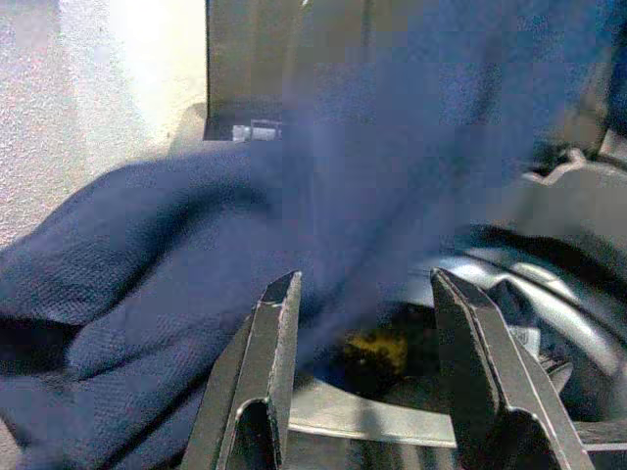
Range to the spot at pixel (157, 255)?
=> 12.2 cm from the camera.
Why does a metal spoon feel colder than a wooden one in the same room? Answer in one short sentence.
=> Metal conducts heat away from your hand faster than wood does.
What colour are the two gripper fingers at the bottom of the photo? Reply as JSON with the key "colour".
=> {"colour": "dark grey"}
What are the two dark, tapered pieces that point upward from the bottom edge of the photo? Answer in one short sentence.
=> They are the fingers of the gripper.
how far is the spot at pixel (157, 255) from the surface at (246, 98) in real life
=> About 27.8 cm apart.
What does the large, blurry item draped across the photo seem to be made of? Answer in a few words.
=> Soft woven or knitted fabric
